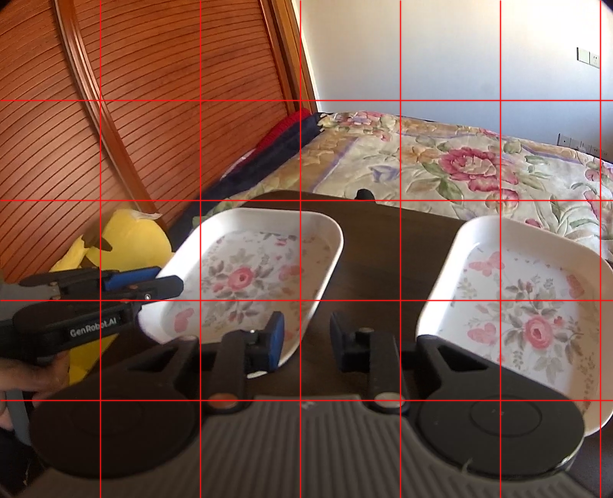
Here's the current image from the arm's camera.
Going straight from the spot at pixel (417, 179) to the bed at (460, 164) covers 6.8 inches.
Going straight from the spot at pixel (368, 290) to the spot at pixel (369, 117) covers 41.8 inches.
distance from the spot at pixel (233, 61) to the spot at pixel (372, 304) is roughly 34.0 inches
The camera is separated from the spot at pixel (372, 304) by 7.1 inches.
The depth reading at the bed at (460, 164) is 28.9 inches.
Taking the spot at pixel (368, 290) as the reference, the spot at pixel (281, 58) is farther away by 26.1 inches.
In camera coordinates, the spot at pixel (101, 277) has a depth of 7.3 inches.
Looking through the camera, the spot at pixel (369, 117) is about 41.4 inches away.
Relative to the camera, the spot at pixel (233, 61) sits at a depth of 28.1 inches.
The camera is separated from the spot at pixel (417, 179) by 28.2 inches.
